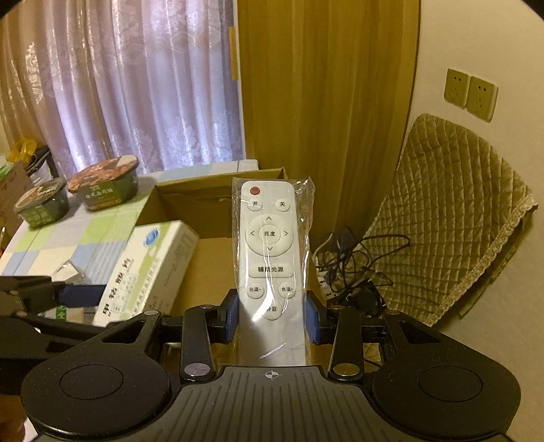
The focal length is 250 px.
| the surface at [410, 270] depth (from camera) (cm) | 62.3 |
| the surface at [190, 301] depth (cm) | 36.5 |
| farther one between the surface at [444, 213] and the surface at [274, 288] | surface at [444, 213] |
| camera range to the surface at [124, 231] (cm) | 48.8 |
| the surface at [127, 312] vs the surface at [350, 194] nearer | surface at [127, 312] |
| spatial distance the surface at [127, 312] to the surface at [444, 213] (cm) | 61.5 |
| dist the surface at [124, 231] to the surface at [274, 288] (cm) | 47.8 |
